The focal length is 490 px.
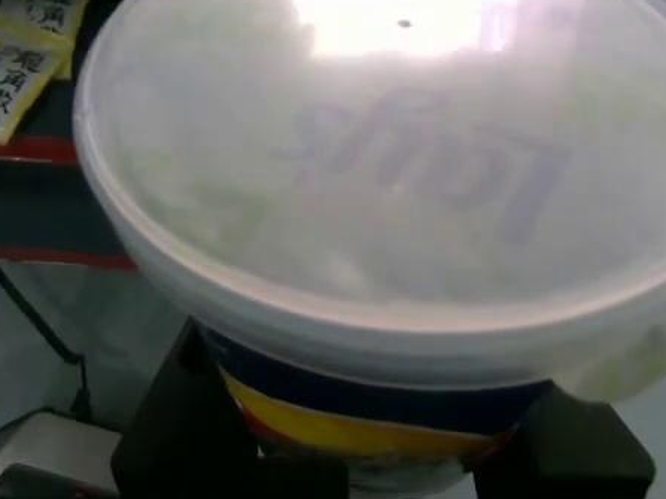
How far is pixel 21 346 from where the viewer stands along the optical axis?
41.91 inches

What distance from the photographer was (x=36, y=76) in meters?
0.704

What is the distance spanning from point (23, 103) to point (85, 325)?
58.1cm

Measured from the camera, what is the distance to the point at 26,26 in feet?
2.397

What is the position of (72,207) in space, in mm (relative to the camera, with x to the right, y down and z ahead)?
(-580, -92, 1072)

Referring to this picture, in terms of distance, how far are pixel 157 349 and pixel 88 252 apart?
265 millimetres

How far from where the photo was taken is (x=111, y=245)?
41.88 inches

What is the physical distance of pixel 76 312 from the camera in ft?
3.648

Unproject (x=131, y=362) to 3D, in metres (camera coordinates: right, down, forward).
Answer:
(-0.455, 0.257, 1.096)

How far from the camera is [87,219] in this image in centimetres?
106.7

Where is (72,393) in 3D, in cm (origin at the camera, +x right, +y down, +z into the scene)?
(-57.0, 31.7, 105.3)

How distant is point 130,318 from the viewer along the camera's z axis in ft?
3.692

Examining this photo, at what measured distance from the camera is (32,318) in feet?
3.545

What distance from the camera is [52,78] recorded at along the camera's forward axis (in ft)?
2.368
